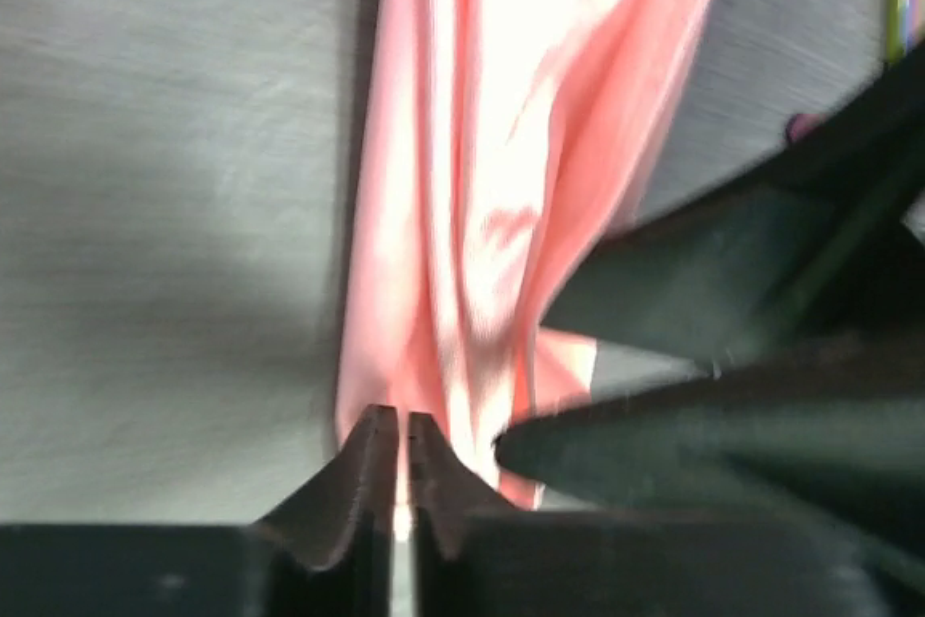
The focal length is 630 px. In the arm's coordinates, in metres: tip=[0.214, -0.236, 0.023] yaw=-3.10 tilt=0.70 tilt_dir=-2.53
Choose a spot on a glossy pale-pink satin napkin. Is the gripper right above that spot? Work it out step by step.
Glossy pale-pink satin napkin: at (528, 79)
Spot straight below the gripper: (368, 398)
Error right in the picture ≈ 0.032 m
Error up in the picture ≈ 0.074 m
Picture right, in the arm's axes = (cos(yaw), sin(yaw)) = (cos(-3.10), sin(-3.10)) = (-0.999, -0.042)
Picture up, in the arm's axes = (-sin(yaw), cos(yaw)) = (0.042, -0.999)
Move = error right × picture right + error up × picture up = 0.032 × (-0.999, -0.042) + 0.074 × (0.042, -0.999) = (-0.029, -0.075) m
Target = tip + move = (0.214, -0.236) + (-0.029, -0.075) = (0.185, -0.311) m
Distance to move = √((-0.029)² + (-0.075)²) = 0.080 m
Lined up (within 0.02 m)? 0.080 ≥ 0.02, so no
